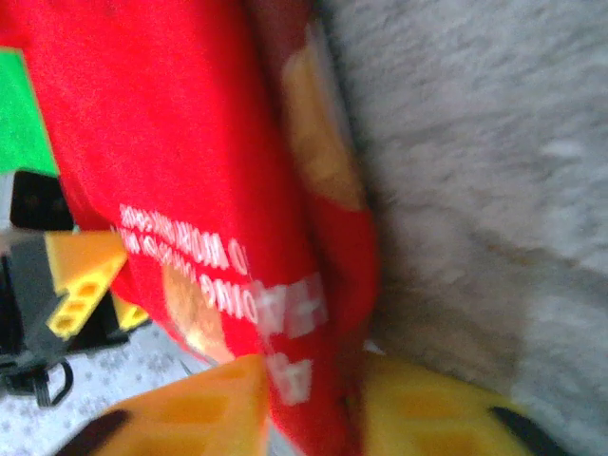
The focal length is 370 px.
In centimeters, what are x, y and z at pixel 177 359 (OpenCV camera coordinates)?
(-26.0, 26.6, 74.9)

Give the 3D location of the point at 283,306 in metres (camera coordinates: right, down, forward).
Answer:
(-0.004, 0.015, 0.071)

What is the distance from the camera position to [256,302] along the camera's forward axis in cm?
7.4

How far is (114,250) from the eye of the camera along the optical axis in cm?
19.4

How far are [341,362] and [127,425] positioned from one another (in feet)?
0.133

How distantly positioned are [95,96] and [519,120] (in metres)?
0.141

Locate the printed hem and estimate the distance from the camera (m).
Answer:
(286, 314), 0.071 m

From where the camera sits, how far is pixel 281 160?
6.5 centimetres

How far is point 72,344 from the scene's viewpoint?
23.0cm

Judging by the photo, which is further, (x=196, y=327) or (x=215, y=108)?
(x=196, y=327)

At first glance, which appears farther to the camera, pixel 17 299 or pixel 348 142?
pixel 17 299

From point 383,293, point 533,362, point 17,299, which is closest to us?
point 533,362

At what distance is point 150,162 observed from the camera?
11.6cm

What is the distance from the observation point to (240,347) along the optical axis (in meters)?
0.104

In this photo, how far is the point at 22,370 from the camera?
0.748ft

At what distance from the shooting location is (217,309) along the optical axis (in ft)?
0.358
